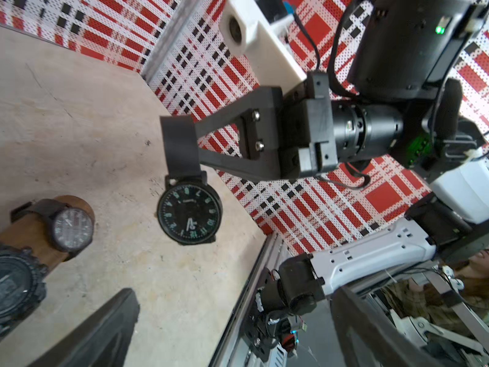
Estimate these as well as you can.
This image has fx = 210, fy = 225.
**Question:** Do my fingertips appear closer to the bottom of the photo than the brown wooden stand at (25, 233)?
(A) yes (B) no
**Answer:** (A) yes

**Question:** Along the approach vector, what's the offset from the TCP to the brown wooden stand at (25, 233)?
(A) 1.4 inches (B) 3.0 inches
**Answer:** (B) 3.0 inches

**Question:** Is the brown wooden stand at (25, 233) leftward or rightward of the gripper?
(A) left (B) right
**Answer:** (A) left

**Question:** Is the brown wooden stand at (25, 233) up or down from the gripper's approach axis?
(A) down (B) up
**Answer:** (A) down

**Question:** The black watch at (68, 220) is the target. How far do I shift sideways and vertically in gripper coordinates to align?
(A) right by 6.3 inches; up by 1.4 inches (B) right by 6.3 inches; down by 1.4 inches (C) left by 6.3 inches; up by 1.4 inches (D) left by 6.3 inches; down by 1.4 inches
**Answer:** (D) left by 6.3 inches; down by 1.4 inches

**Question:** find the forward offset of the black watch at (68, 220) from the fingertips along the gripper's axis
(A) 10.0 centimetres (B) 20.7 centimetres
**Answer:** (A) 10.0 centimetres

